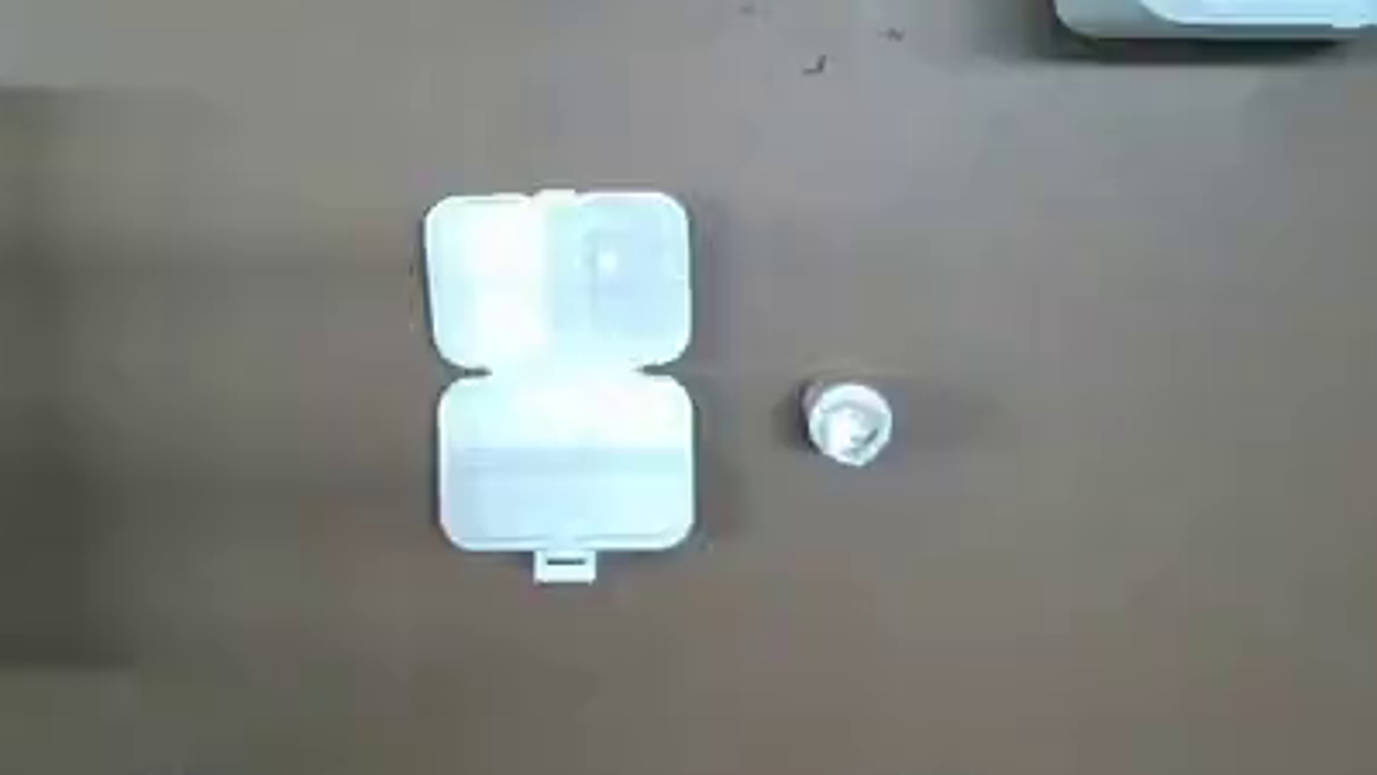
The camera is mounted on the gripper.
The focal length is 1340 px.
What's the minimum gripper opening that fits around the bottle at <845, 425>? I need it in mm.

38 mm

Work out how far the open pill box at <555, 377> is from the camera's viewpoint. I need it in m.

0.577 m

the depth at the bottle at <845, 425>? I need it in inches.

21.5 in

